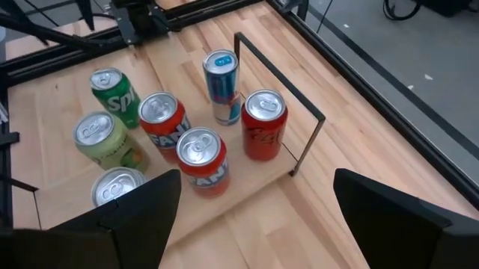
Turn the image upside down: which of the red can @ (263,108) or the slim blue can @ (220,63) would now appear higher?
the red can

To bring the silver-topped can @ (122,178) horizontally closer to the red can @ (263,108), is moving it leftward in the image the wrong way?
yes

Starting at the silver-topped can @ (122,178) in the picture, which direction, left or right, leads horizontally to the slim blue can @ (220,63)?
right

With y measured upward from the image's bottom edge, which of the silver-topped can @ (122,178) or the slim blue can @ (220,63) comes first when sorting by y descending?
the slim blue can

